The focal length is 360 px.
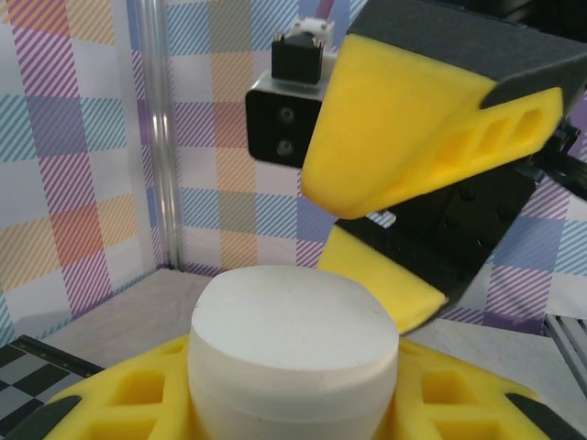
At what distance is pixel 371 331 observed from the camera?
6.4 cm

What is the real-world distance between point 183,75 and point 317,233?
0.410m

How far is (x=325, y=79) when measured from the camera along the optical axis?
6.42 inches

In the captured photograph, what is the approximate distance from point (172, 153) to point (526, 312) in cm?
72.9

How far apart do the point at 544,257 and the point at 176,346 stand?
2.163 feet

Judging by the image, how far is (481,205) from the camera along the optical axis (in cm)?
13.5

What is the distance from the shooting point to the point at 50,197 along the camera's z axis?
553mm

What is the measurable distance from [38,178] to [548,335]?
82.2cm

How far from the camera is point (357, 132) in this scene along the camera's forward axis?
74mm

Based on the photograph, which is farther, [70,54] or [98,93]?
[98,93]

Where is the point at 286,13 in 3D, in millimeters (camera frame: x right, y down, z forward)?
(-3, -357, 614)

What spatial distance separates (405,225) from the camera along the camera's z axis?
168 millimetres

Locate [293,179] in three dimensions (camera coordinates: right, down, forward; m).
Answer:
(0.009, -0.081, 0.693)

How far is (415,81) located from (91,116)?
26.16 inches

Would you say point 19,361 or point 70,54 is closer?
point 19,361

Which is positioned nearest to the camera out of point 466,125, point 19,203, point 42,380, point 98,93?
point 466,125

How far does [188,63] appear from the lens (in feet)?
2.302

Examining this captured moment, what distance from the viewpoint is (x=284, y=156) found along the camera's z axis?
7.19 inches

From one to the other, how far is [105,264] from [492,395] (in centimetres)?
71.1

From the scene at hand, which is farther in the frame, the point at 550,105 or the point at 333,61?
the point at 333,61

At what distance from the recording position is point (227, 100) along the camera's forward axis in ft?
2.282

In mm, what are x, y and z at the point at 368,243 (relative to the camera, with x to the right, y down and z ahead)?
(36, 10, 162)

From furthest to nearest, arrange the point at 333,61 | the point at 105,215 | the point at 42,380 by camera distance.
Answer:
the point at 105,215, the point at 42,380, the point at 333,61
